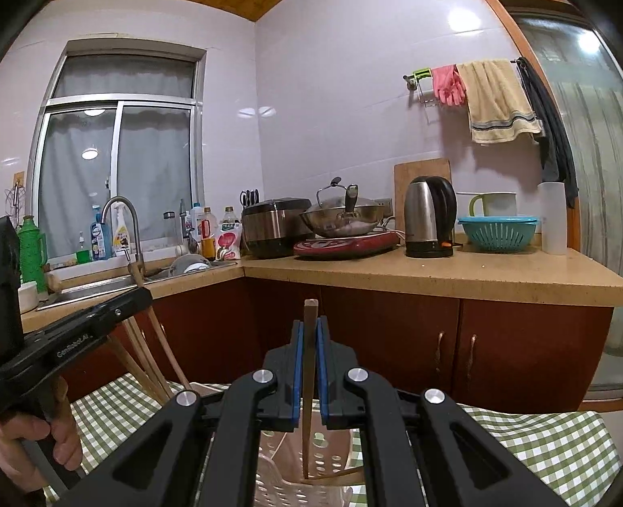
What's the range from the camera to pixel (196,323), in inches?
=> 29 inches.
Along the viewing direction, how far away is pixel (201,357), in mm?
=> 740 millimetres.
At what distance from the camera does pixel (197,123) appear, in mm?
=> 1343 millimetres.
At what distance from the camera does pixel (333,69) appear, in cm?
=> 112 centimetres.
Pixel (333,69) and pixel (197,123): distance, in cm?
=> 91 centimetres.
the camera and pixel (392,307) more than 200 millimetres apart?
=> Yes.
